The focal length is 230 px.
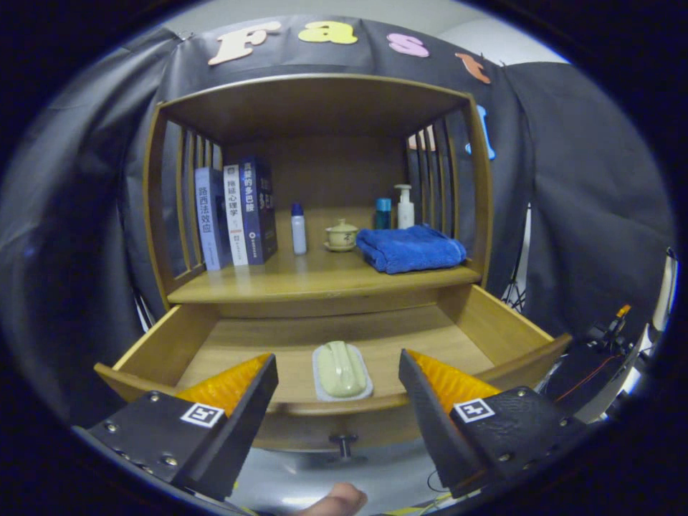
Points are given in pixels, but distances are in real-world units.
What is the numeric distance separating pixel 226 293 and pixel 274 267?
123 mm

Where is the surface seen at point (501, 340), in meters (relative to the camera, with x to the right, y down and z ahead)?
(0.236, 0.136, 0.272)

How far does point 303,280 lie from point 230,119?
43.4cm

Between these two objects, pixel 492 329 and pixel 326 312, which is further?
pixel 326 312

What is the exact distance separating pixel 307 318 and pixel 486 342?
0.34 metres

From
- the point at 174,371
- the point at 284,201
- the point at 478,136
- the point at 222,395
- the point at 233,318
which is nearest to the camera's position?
the point at 222,395

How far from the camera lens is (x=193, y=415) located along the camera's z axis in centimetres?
5.6

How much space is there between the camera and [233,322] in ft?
1.40

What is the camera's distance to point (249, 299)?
30.7 centimetres

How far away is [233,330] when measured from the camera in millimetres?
401

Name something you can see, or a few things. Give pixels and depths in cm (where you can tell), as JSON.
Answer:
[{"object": "drawer", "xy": [176, 344], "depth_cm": 27.3}, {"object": "white pump bottle", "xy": [405, 208], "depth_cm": 49.6}, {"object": "wooden cabinet", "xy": [312, 107], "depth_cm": 39.4}, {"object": "small white dish", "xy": [321, 390]}, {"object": "folded blue towel", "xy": [411, 248], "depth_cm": 36.8}, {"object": "slim white bottle", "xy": [299, 229], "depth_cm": 48.3}]

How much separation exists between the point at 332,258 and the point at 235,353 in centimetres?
27.9

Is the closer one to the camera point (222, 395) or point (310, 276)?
point (222, 395)

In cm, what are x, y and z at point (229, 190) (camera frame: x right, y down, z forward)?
(-22.1, -15.4, 40.2)

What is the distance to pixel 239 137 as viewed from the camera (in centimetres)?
46.2

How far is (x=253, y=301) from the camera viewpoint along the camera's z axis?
0.31 meters

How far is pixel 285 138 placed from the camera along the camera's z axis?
484mm

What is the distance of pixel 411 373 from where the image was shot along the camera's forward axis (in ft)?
0.39
